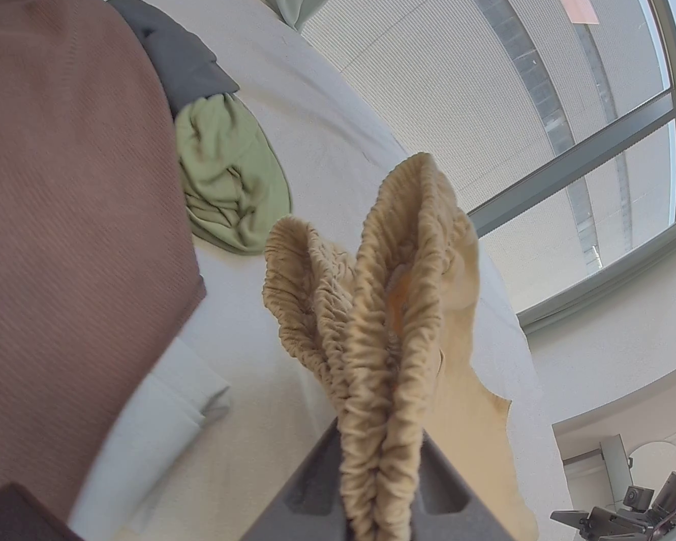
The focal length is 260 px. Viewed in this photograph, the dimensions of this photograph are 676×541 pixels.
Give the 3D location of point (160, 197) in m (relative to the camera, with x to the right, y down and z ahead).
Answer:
(-0.097, -0.040, 0.129)

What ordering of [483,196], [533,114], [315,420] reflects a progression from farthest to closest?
[483,196] → [533,114] → [315,420]

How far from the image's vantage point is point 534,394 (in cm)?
69.8

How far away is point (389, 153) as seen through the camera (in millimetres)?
685

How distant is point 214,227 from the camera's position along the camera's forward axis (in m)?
0.165

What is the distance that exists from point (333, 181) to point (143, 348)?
29.3 cm

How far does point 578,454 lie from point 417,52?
118.42 inches

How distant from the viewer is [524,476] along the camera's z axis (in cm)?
33.4

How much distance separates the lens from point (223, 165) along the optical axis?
0.547ft

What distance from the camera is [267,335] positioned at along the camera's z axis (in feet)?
0.555

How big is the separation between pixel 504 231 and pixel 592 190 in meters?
0.603

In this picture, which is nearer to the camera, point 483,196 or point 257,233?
point 257,233

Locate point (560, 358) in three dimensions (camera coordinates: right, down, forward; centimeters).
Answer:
(160.3, 63.9, 144.5)

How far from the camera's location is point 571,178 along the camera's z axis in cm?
99.9

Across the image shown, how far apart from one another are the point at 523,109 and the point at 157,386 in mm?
1505

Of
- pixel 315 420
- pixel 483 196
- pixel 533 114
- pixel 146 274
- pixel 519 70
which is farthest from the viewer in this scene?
pixel 483 196

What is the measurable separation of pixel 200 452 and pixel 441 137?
1.363m

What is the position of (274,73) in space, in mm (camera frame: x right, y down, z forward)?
(-111, -321, 371)

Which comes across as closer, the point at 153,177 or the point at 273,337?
the point at 153,177

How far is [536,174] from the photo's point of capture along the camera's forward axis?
3.727 ft

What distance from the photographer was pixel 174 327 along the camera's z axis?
0.392 feet

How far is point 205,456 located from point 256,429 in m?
0.032

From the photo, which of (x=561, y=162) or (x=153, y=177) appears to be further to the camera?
(x=561, y=162)
